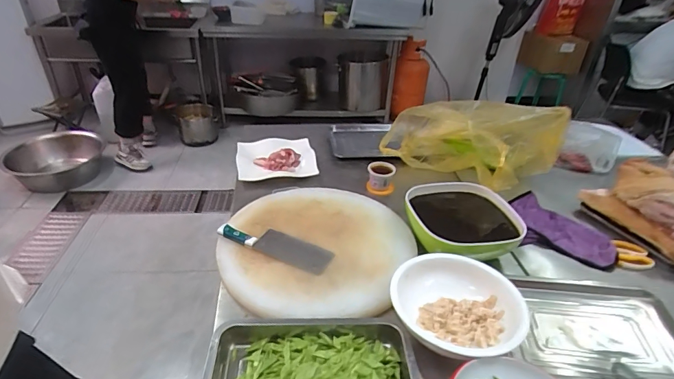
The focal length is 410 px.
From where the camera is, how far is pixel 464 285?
2.745 feet

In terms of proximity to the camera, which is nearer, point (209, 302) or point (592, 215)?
point (592, 215)

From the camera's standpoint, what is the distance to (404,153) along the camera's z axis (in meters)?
1.330

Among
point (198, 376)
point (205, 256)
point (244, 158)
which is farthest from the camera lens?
point (205, 256)

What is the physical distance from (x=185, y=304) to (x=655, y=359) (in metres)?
1.779

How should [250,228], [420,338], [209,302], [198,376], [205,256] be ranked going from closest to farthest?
1. [420,338]
2. [250,228]
3. [198,376]
4. [209,302]
5. [205,256]

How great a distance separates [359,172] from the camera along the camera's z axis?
1323 mm

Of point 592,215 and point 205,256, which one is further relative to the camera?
point 205,256

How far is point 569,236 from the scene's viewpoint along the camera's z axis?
40.72 inches

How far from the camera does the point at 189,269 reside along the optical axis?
2.084 m

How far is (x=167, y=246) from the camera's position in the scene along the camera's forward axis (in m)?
2.191

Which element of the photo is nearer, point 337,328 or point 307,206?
point 337,328

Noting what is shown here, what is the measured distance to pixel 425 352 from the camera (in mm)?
732

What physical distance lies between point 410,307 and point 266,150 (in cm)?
74.7

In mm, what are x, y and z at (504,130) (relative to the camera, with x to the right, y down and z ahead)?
(451, -159, 1147)

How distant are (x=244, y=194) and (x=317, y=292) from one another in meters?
0.463

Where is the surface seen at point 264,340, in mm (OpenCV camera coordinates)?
(-138, 283, 753)

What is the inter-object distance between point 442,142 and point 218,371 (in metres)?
1.026

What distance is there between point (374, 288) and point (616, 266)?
1.909ft

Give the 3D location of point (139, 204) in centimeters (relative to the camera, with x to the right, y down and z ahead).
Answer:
(-125.7, 9.5, 254.6)

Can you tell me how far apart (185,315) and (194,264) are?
310 millimetres

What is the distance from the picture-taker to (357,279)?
2.870 feet

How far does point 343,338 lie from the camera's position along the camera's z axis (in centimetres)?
74.8
